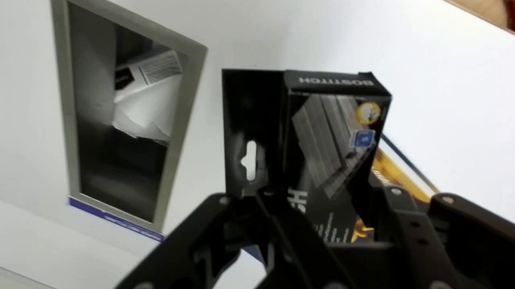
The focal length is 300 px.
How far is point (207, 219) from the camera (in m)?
0.106
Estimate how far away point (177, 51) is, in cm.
29.7
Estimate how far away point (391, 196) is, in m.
0.122
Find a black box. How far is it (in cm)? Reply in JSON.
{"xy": [292, 108], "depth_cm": 11.8}
